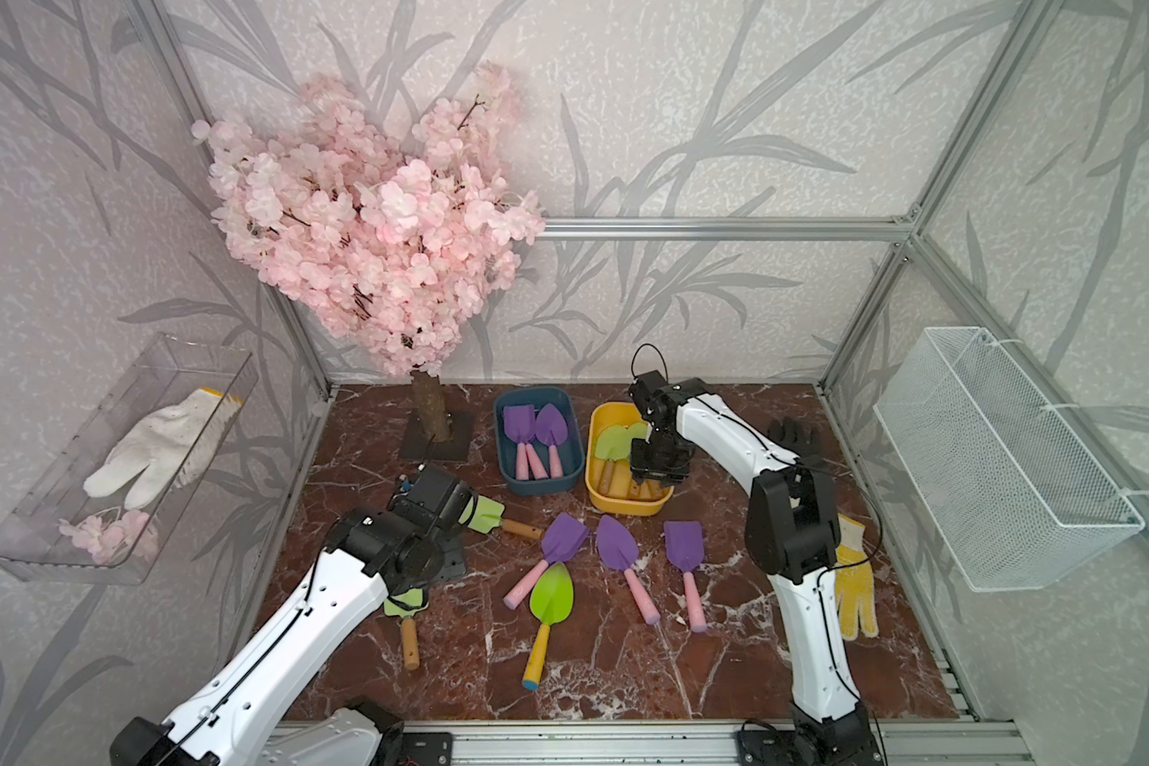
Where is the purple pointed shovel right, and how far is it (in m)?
(550, 424), 1.135 m
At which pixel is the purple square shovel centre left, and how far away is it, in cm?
(524, 437), 111.6 cm
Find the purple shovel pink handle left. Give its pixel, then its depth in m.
(518, 421), 1.134 m
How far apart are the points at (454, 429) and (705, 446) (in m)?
0.58
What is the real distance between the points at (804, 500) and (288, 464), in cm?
100.2
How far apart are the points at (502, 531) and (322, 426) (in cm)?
50.3
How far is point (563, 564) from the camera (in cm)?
93.2
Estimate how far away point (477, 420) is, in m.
1.17
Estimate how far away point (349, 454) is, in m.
1.11
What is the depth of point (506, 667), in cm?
83.9
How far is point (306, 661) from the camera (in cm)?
44.5
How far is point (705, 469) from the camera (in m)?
1.08
